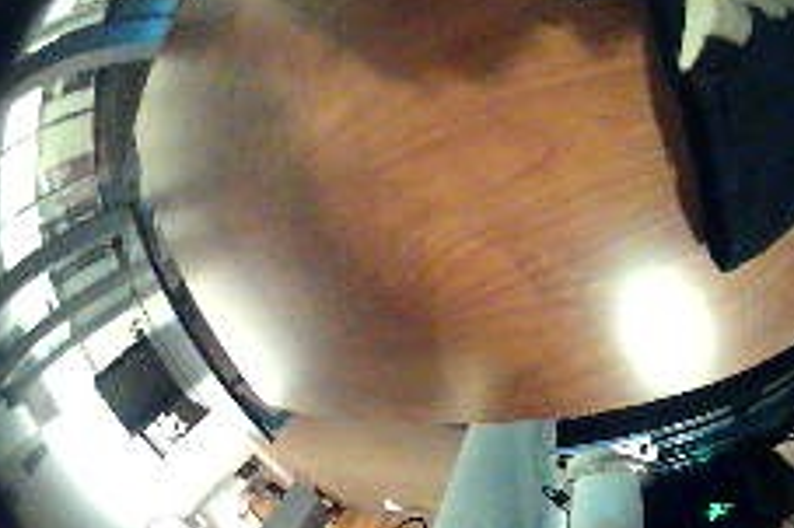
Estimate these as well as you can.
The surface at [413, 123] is 0.0 centimeters above the table.
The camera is 14.0 centimeters above the table.
